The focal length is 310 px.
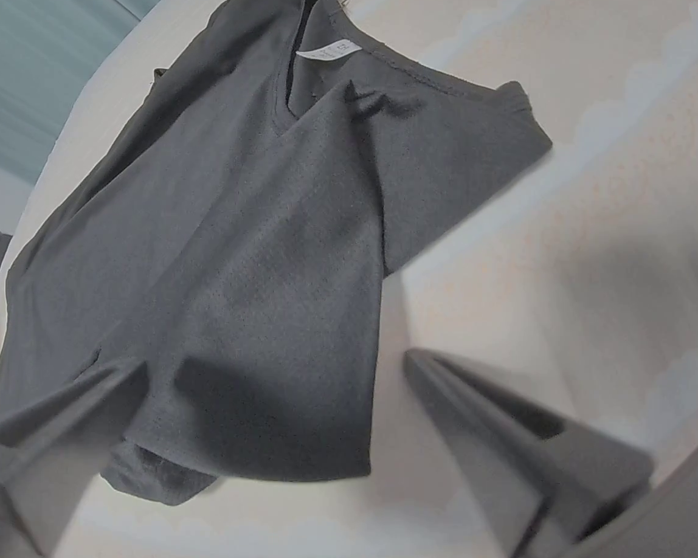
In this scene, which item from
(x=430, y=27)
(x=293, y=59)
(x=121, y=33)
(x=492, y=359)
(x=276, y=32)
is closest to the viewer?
(x=492, y=359)

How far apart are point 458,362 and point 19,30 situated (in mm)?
2029

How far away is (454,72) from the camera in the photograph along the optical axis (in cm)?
11.7

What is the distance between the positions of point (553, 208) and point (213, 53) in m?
0.24

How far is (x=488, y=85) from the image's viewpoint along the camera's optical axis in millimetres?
108

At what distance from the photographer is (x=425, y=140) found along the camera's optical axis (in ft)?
0.37

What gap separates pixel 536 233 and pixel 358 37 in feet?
0.45

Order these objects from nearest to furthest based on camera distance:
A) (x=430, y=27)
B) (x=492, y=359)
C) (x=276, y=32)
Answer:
(x=492, y=359), (x=430, y=27), (x=276, y=32)

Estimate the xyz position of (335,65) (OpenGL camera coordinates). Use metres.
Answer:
(-0.002, 0.112, -0.144)

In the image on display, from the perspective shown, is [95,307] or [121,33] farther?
[121,33]

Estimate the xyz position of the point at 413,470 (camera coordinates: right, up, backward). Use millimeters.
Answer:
(21, -56, -90)

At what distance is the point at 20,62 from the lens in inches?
30.71

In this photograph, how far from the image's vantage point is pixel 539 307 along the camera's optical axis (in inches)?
3.45

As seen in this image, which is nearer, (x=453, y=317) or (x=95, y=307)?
(x=453, y=317)

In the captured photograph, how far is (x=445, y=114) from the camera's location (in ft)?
0.37

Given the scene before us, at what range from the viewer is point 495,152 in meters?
0.10

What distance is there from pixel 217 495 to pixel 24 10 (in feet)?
6.38

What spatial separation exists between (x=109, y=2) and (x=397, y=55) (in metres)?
1.65

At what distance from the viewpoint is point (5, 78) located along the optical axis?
80.0 cm

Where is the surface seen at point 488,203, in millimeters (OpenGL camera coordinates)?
(46, 22, -100)

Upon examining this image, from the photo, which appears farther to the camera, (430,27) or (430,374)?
(430,27)

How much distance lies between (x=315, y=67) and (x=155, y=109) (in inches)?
6.14

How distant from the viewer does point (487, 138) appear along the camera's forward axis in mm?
102
